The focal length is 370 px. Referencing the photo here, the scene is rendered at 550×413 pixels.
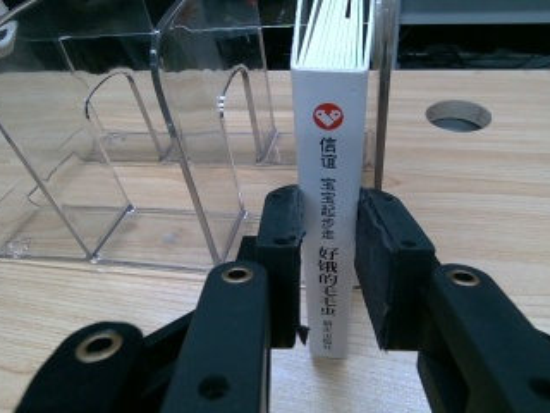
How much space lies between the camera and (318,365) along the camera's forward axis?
16.5 centimetres

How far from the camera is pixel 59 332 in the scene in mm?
199

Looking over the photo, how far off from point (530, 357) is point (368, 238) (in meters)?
0.04

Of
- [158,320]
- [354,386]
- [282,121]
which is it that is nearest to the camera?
[354,386]

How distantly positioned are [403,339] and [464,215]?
0.16 meters

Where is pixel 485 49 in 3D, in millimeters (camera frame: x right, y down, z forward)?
(1049, -784, 1784)

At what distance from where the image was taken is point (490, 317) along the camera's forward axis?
0.06 meters

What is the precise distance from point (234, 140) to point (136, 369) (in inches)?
10.15

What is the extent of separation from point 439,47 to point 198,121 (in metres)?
2.03

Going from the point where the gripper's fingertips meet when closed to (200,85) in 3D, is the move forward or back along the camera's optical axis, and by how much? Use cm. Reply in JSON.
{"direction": "forward", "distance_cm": 6.2}

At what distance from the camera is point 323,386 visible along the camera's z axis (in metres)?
0.16

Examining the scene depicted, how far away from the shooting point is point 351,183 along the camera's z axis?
9.1cm

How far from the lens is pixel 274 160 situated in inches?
11.12

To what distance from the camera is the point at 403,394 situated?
15.0cm

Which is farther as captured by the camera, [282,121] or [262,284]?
[282,121]

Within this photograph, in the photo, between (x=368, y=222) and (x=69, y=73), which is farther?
(x=69, y=73)

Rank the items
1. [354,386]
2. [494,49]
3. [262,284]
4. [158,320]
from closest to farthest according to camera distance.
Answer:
[262,284] → [354,386] → [158,320] → [494,49]

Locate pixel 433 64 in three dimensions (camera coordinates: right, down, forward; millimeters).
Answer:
(768, -685, 1749)

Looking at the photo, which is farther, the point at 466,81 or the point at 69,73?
the point at 466,81

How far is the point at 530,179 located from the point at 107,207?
268 mm

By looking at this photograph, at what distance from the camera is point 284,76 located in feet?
1.27

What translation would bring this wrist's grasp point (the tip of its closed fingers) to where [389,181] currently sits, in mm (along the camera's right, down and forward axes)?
(61, -23, 135)

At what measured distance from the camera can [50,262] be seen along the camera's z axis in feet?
0.78

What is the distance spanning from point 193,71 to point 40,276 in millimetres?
159

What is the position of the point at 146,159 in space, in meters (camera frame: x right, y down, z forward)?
(-0.101, -0.038, 0.304)

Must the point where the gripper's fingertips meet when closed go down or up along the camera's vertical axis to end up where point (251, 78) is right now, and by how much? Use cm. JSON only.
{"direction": "up", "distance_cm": 8.9}

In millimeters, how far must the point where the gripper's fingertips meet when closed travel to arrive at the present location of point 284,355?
87
